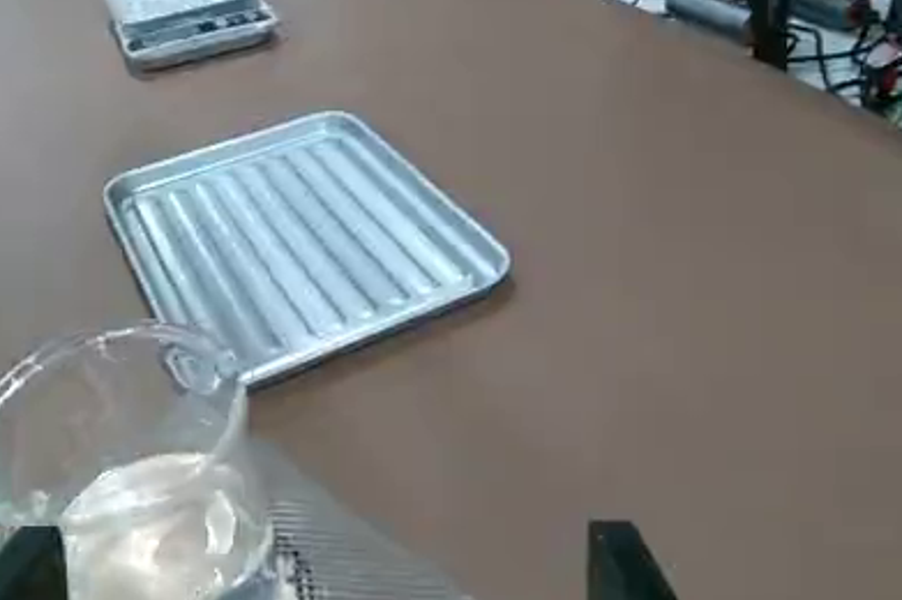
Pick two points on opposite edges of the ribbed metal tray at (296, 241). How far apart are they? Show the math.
Physical size ≈ 19.7 cm
Edge pixels: (149, 297), (429, 183)
Apparent size = √((429 - 149)² + (297 - 183)²) = 302 px
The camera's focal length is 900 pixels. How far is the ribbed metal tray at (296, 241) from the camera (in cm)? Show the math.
Depth = focal length × physical size / apparent size = 900 × 19.7 / 302 = 58.7 cm
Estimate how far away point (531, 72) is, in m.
0.76
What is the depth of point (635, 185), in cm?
60.0
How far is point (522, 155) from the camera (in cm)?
64.6
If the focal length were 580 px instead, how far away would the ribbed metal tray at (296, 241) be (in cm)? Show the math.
Depth = focal length × physical size / apparent size = 580 × 19.7 / 302 = 37.8 cm
